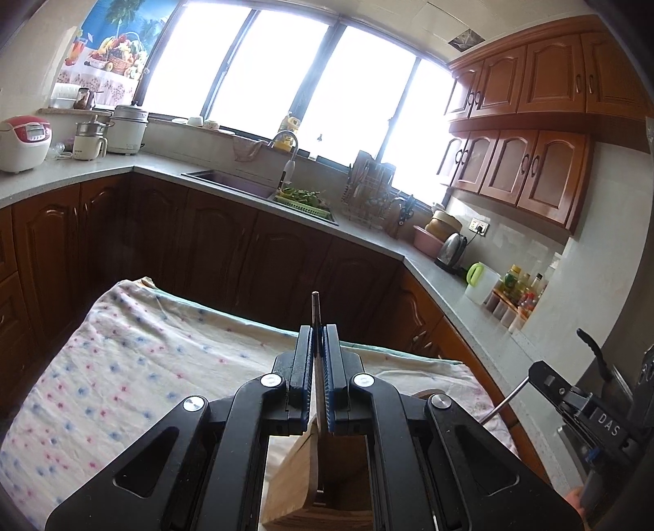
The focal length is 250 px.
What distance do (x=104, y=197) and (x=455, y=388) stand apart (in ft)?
4.612

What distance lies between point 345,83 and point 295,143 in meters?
0.667

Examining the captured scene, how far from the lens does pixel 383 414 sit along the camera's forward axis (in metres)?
0.061

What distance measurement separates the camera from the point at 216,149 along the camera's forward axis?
1422mm

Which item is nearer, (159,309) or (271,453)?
(271,453)

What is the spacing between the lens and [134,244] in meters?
1.082

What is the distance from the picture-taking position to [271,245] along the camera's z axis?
1131mm

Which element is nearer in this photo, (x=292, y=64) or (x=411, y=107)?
(x=292, y=64)

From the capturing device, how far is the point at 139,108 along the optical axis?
1.004 m

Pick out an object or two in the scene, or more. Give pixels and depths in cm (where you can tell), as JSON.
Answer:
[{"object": "sink", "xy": [233, 180], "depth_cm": 139.4}, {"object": "flowered cloth", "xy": [122, 368], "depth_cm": 22.8}, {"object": "kettle", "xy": [449, 249], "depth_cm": 124.7}, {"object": "thin metal utensil handle", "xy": [315, 309]}, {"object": "wooden utensil box", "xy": [323, 481]}, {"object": "dish rack", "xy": [368, 192], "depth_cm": 140.3}]

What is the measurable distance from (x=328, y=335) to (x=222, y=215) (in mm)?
1068

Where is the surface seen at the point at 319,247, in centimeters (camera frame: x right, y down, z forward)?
(2.0, -9.2, 114.3)

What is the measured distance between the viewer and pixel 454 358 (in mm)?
641

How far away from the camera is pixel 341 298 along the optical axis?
4.102 feet

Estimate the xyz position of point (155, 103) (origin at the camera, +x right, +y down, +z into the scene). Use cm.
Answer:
(-126.1, -130.7, 138.6)

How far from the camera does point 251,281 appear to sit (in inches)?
47.42

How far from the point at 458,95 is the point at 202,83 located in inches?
72.09

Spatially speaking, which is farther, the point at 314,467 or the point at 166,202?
the point at 166,202
